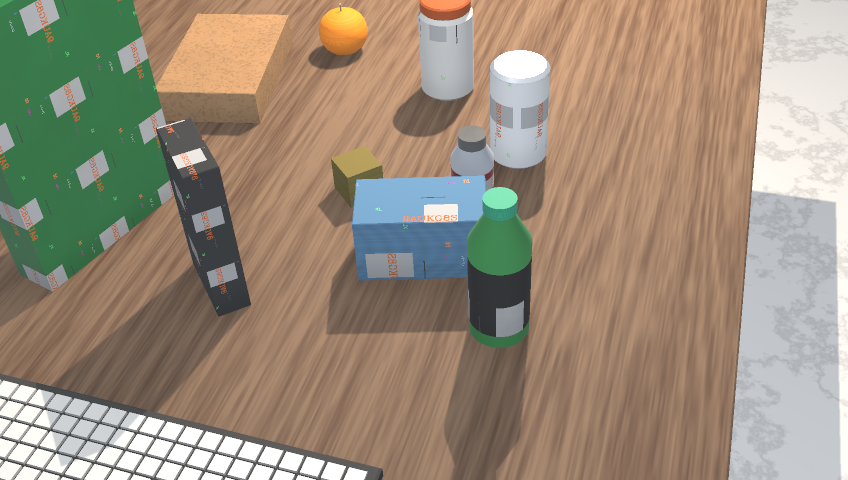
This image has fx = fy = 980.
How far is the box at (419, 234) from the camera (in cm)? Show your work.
Real span ~ 10.2 cm
Opposite edges: (418, 178), (420, 278)
Span in the image = sqrt((420 - 418)**2 + (278 - 178)**2) = 100 px
Distance from the camera = focal length * real span / span in the image = 980 * 10.2 / 100 = 100.0 cm
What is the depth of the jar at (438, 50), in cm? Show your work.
Real span ~ 6.5 cm
Opposite edges: (420, 50), (473, 50)
Span in the image = 473 - 420 = 53 px
Distance from the camera = focal length * real span / span in the image = 980 * 6.5 / 53 = 120.2 cm
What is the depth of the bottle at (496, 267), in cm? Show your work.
Real span ~ 5.6 cm
Opposite edges: (468, 267), (531, 267)
Span in the image = 531 - 468 = 63 px
Distance from the camera = focal length * real span / span in the image = 980 * 5.6 / 63 = 87.1 cm
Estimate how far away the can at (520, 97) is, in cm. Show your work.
Real span ~ 13.3 cm
Opposite edges: (520, 50), (520, 168)
Span in the image = 168 - 50 = 118 px
Distance from the camera = focal length * real span / span in the image = 980 * 13.3 / 118 = 110.5 cm
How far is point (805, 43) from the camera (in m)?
2.437
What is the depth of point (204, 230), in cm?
90.0
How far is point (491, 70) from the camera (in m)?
1.069
